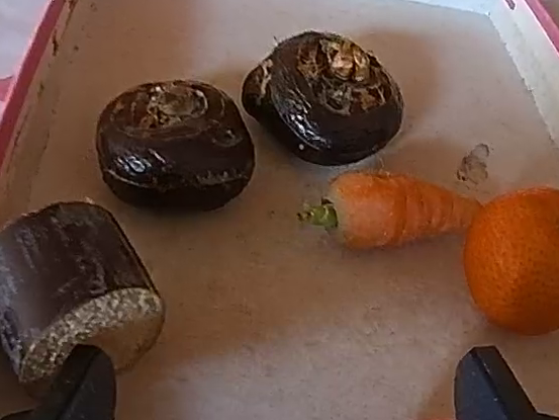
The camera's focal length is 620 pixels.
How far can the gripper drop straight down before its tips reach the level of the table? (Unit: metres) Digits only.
0.017

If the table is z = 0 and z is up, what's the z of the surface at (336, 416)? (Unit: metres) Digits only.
0.000

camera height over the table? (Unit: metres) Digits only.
0.134

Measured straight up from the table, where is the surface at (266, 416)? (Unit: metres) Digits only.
0.000

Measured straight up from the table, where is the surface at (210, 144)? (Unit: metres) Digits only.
0.025

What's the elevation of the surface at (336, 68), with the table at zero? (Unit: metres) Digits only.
0.029

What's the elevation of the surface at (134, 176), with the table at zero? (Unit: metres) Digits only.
0.020

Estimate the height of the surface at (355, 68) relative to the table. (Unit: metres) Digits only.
0.029

